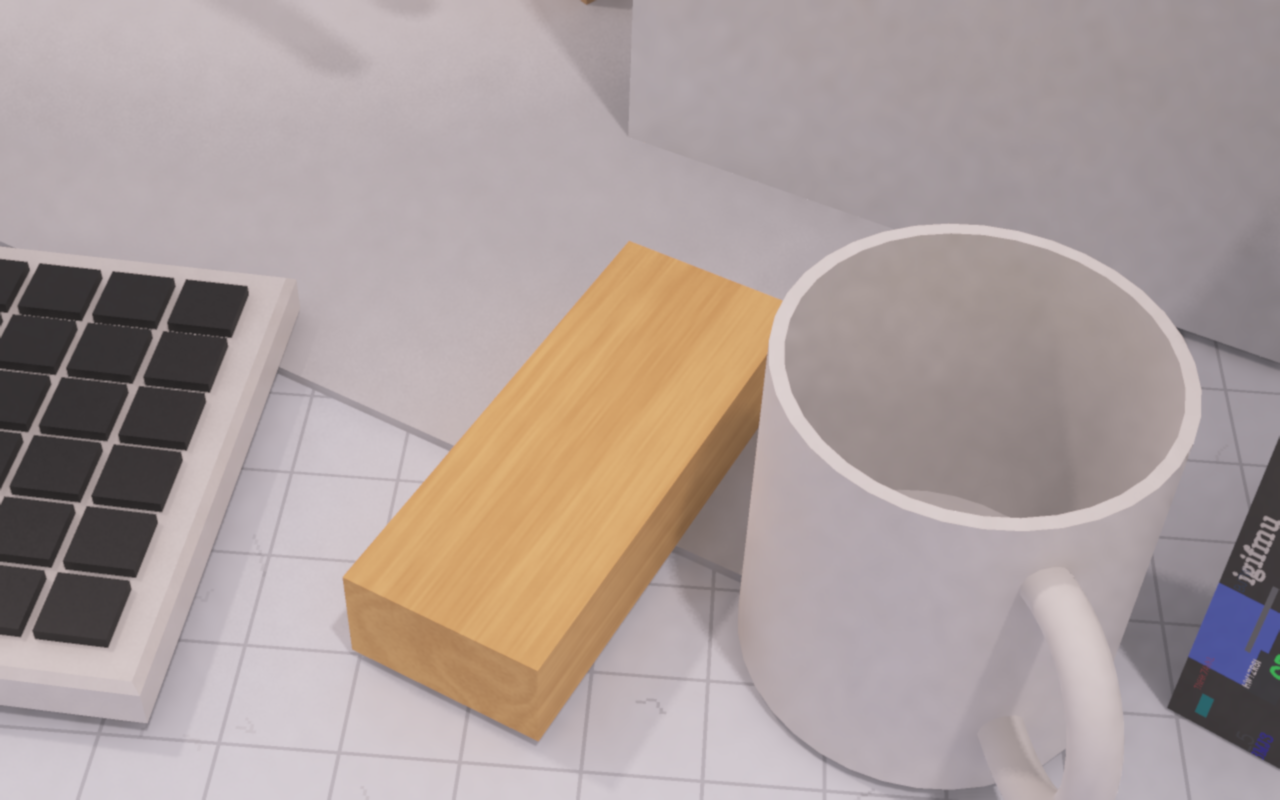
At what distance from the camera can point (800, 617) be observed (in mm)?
375

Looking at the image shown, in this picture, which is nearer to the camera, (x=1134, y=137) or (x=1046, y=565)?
(x=1046, y=565)

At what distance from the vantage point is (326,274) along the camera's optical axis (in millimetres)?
496

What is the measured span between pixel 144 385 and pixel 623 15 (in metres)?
0.213

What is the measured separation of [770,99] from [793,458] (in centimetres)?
18.2

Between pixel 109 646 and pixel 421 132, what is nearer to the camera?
pixel 109 646

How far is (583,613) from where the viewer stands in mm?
391

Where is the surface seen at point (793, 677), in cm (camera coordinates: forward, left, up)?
(38.9, -3.2, -5.8)

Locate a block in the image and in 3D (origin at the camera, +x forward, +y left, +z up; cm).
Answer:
(567, 491), at (41.2, 1.6, -2.0)

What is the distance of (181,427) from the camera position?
43.3 cm

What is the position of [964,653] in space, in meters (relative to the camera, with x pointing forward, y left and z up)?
(0.357, -0.062, -0.049)

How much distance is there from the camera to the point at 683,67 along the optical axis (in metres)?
0.514

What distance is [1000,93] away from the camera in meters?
0.471

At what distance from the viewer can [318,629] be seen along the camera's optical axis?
41.9cm

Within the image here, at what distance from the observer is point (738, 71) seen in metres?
0.506

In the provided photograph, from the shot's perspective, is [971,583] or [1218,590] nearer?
[971,583]

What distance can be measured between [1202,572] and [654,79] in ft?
0.662

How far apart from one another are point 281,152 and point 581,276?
0.100 meters
